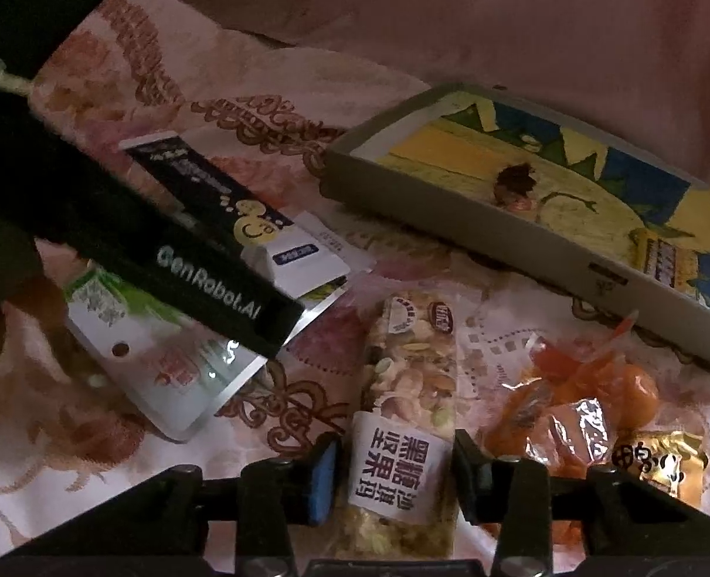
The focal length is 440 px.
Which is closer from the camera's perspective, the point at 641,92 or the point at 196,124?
the point at 196,124

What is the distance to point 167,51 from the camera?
0.42 m

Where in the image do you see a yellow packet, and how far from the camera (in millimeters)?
(666, 255), 255 millimeters

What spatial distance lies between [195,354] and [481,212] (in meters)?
0.17

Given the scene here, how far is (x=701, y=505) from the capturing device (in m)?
0.14

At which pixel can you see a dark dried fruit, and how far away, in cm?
(513, 185), 30.7 cm

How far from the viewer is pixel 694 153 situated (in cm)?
38.8

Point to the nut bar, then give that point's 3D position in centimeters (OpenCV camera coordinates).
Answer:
[408, 413], at (1.6, 3.9, 13.1)

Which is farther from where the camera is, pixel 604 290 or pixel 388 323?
pixel 604 290

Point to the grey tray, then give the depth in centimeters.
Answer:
(508,249), 24.0 centimeters

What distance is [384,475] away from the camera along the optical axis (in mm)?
117

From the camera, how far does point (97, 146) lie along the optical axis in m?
0.33

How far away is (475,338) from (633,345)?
10.0cm

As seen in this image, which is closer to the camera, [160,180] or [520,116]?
[160,180]

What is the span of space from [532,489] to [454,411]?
0.06 meters

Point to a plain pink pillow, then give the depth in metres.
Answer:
(566, 38), 0.450 metres

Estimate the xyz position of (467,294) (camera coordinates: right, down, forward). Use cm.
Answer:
(6.1, 0.3, 23.3)

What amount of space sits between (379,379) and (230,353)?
0.225ft

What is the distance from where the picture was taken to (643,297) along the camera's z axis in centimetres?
20.5

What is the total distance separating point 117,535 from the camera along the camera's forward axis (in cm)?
5.7

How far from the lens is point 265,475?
0.08 m

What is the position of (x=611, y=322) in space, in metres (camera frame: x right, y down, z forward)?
(0.151, 0.017, 0.227)
